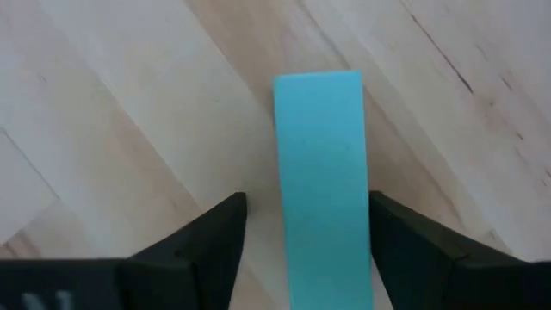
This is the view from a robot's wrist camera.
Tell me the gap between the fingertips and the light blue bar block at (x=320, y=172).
30 millimeters

